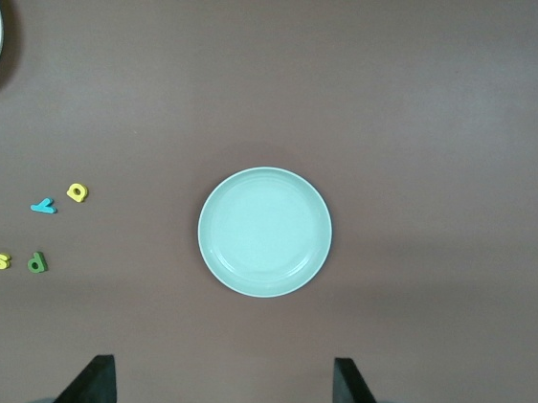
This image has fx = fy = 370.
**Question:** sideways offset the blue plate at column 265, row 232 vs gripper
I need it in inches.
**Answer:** That's 1.4 inches to the right.

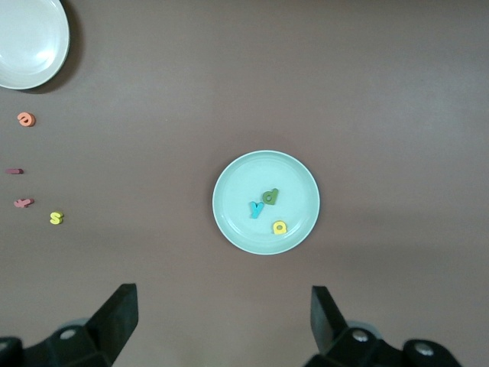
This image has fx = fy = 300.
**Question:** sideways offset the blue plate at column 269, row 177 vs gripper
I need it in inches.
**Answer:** That's 2.3 inches to the right.

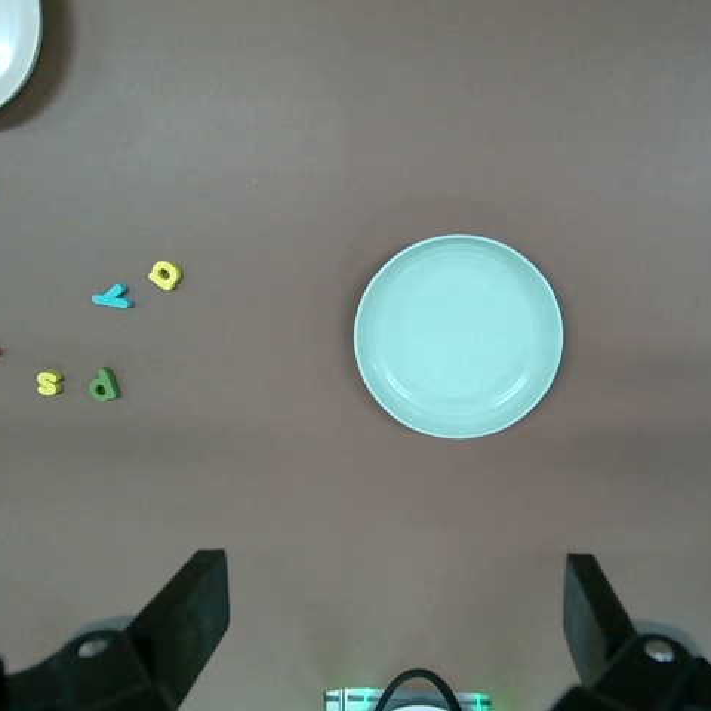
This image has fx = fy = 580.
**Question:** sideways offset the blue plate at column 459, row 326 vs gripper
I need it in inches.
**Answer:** That's 1.4 inches to the right.

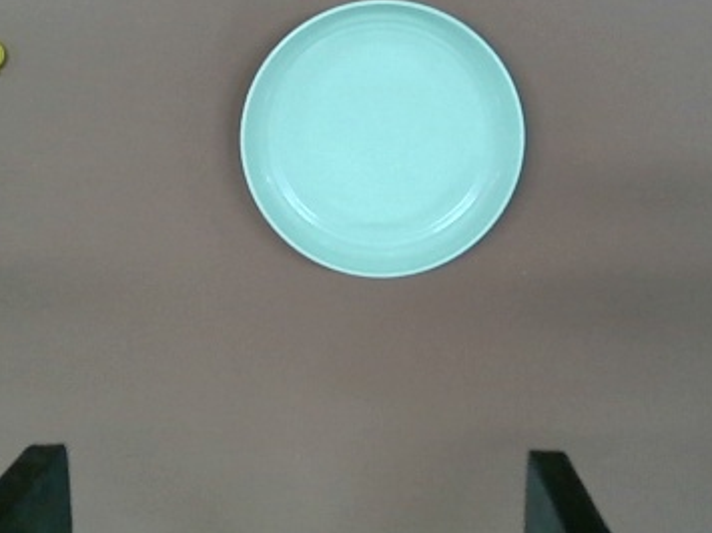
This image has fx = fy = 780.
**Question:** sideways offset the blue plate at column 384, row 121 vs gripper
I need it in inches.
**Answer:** That's 1.4 inches to the right.

